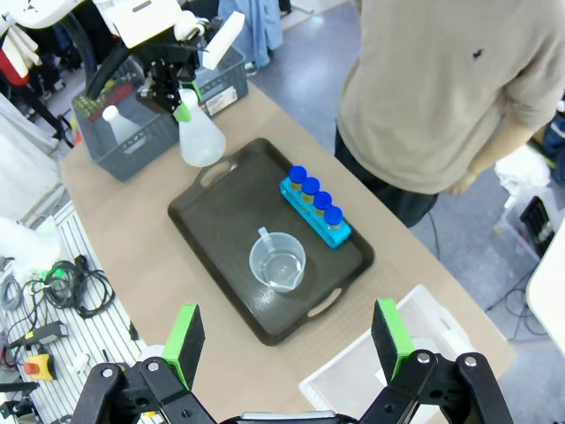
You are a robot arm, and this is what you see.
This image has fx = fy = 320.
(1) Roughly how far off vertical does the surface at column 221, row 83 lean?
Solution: 4 degrees
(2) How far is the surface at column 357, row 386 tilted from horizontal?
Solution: 2 degrees
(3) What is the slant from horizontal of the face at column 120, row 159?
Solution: 86 degrees
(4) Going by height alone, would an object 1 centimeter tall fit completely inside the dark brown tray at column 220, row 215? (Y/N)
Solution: Y
